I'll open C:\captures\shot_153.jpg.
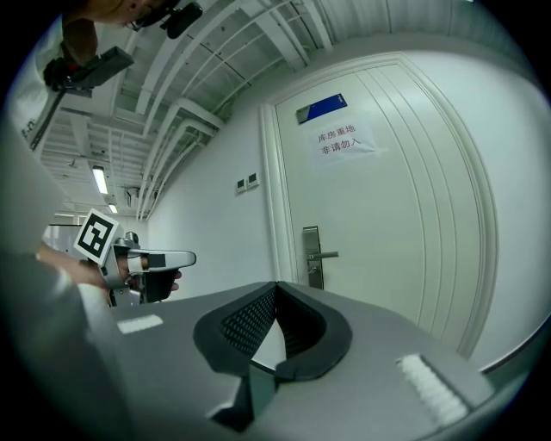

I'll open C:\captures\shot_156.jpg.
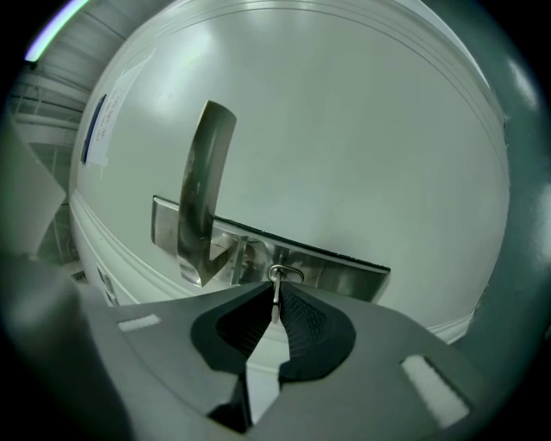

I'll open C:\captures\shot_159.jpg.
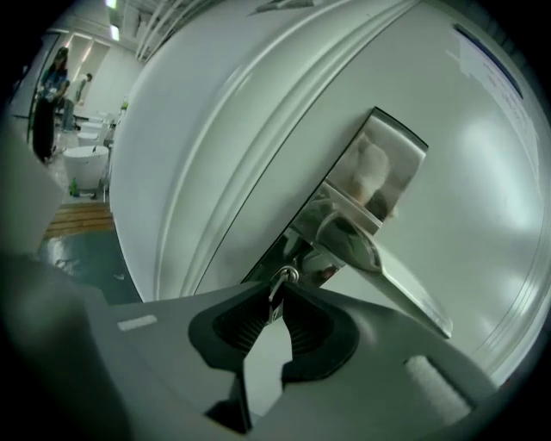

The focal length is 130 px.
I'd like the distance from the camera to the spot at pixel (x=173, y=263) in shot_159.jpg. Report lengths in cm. 20.5
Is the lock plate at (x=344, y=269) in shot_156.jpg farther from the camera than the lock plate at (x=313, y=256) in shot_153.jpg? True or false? False.
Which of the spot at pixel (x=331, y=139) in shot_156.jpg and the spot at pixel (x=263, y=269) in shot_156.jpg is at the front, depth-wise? spot at pixel (x=331, y=139) in shot_156.jpg
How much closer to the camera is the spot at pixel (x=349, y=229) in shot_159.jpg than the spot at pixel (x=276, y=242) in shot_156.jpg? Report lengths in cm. 2.6
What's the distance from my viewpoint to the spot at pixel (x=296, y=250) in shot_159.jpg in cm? 13.0
